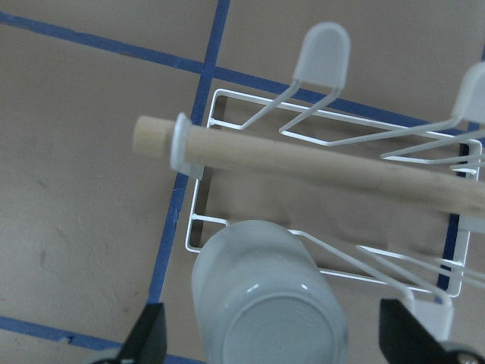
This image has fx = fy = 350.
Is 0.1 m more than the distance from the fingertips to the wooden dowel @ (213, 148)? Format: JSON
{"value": true}
